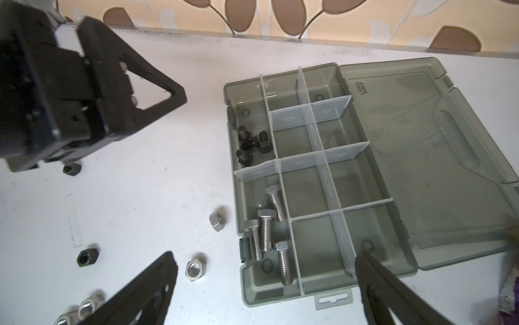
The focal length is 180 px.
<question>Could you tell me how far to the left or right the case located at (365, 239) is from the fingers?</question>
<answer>141 mm right</answer>
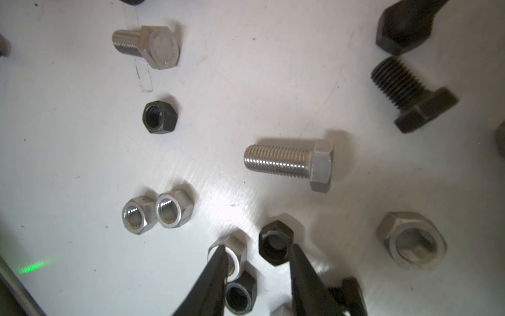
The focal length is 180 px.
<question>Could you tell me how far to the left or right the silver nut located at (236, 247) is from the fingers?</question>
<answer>14 mm left</answer>
